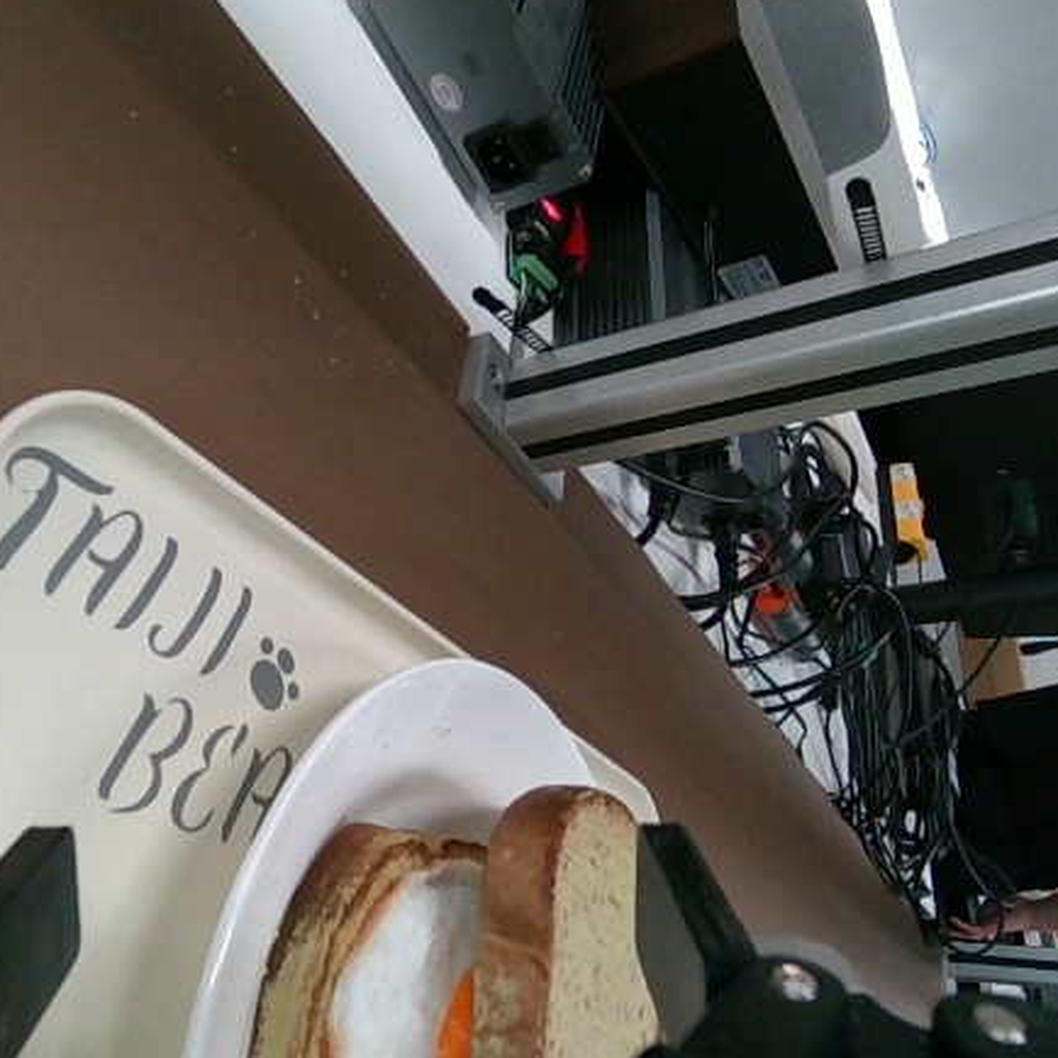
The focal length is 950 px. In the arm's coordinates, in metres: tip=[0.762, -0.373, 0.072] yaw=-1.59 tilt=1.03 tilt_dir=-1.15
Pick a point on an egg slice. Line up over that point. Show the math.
Egg slice: pixel (415, 951)
Spot straight below the gripper: (73, 830)
Error right in the picture ≈ 0.086 m
Error up in the picture ≈ -0.035 m
Picture right, in the arm's axes = (cos(yaw), sin(yaw)) = (cos(-1.59), sin(-1.59)) = (-0.019, -1.000)
Picture up, in the arm's axes = (-sin(yaw), cos(yaw)) = (1.000, -0.019)
Move = error right × picture right + error up × picture up = 0.086 × (-0.019, -1.000) + (-0.035) × (1.000, -0.019) = (-0.037, -0.085) m
Target = tip + move = (0.762, -0.373) + (-0.037, -0.085) = (0.725, -0.458) m
Length of the move = √((-0.037)² + (-0.085)²) = 0.093 m
Already lined up (within 0.02 m)? 0.093 ≥ 0.02, so no
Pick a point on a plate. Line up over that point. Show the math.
Plate: pixel (452, 737)
Spot straight below the gripper: (73, 830)
Error right in the picture ≈ 0.126 m
Error up in the picture ≈ 0.020 m
Picture right, in the arm's axes = (cos(yaw), sin(yaw)) = (cos(-1.59), sin(-1.59)) = (-0.019, -1.000)
Picture up, in the arm's axes = (-sin(yaw), cos(yaw)) = (1.000, -0.019)
Move = error right × picture right + error up × picture up = 0.126 × (-0.019, -1.000) + 0.020 × (1.000, -0.019) = (0.018, -0.126) m
Target = tip + move = (0.762, -0.373) + (0.018, -0.126) = (0.780, -0.499) m
Length of the move = √(0.018² + (-0.126)²) = 0.127 m
Already lined up (within 0.02 m)? 0.127 ≥ 0.02, so no
